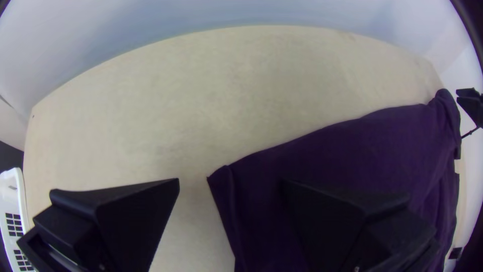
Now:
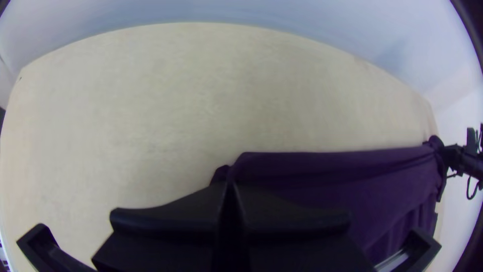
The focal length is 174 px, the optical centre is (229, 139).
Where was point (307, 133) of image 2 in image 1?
[297, 113]
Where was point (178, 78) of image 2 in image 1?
[174, 88]
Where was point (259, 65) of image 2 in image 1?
[243, 63]
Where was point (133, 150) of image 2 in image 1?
[145, 154]
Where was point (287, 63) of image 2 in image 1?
[269, 55]
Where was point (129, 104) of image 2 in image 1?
[136, 117]
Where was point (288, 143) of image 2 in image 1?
[279, 125]
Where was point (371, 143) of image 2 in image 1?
[367, 112]
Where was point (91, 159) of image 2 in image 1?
[110, 169]
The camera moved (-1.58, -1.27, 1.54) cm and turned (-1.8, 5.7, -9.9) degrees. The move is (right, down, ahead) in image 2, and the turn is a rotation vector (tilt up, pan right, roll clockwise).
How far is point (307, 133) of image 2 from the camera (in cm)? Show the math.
Same point in image 1: (297, 113)
Lens distortion: too large to triangulate
Depth ≈ 13.5 cm
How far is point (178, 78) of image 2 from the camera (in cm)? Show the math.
Same point in image 1: (174, 88)
Lens distortion: small
Corrected for the turn = (174, 88) rotated by (1.8, -5.7, 9.9) degrees = (164, 69)
Disparity in x = 164 - 178 = -14 px
Pixels from centre = 164 - 229 = -65 px
Depth = (focal length * move right - pixels from centre * move ahead) / disparity = (174 * (-1.58) - (-65) * 1.54) / (-14) = (-274.92 - (-100.1)) / (-14) = -174.82 / (-14) = 12.5 cm
